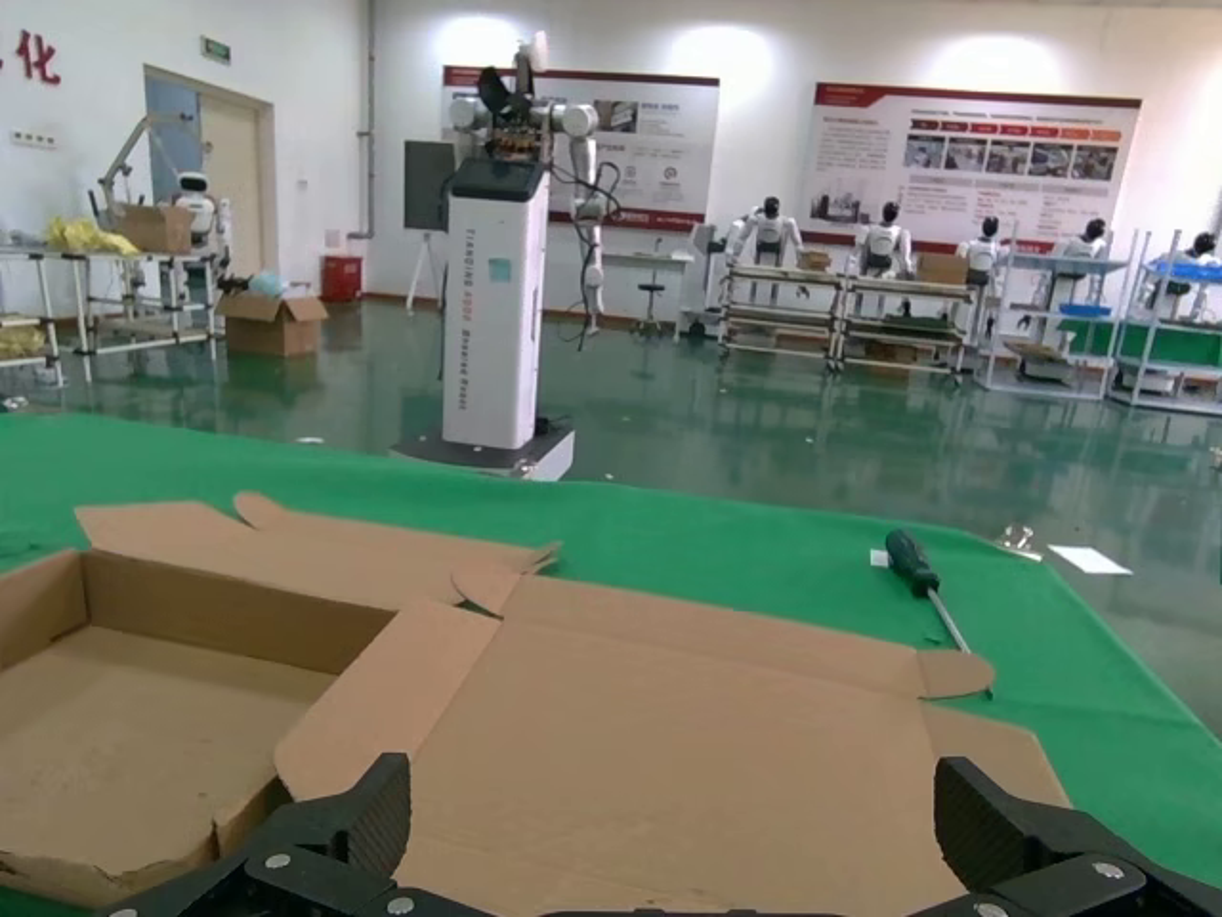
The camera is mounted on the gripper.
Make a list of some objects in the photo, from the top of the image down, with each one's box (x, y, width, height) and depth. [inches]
white mobile robot: [393, 34, 222, 446], 101.7 in
wall poster board: [441, 67, 279, 166], 250.5 in
wall poster board: [800, 84, 340, 168], 234.5 in
humanoid robot: [729, 197, 73, 109], 243.4 in
brown cardboard carton: [116, 204, 77, 50], 181.3 in
yellow plastic bag: [48, 218, 91, 38], 159.2 in
metal rack cart: [978, 233, 160, 168], 231.3 in
humanoid robot: [1140, 233, 80, 90], 208.9 in
metal rack cart: [0, 248, 63, 140], 156.6 in
brown cardboard carton: [916, 254, 52, 33], 236.8 in
red bin: [321, 256, 42, 46], 262.7 in
metal rack cart: [1109, 258, 113, 158], 207.6 in
metal rack cart: [718, 264, 126, 103], 248.0 in
metal rack cart: [834, 277, 146, 107], 234.8 in
brown cardboard carton: [218, 292, 110, 65], 204.8 in
open cardboard box: [48, 497, 1017, 420], 13.2 in
brown cardboard carton: [0, 497, 537, 410], 17.2 in
screwdriver: [886, 531, 86, 124], 25.9 in
white paper sheet: [1050, 544, 82, 31], 113.1 in

